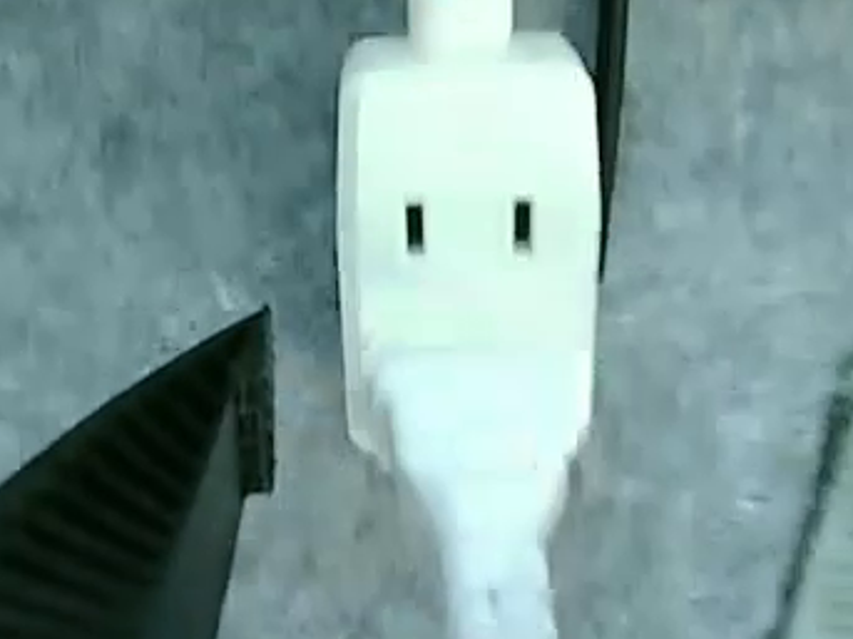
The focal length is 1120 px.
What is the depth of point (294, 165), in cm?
14.9
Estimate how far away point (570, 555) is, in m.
0.157
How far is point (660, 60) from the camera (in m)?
0.147
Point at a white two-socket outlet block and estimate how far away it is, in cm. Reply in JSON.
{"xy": [468, 128], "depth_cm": 11.8}
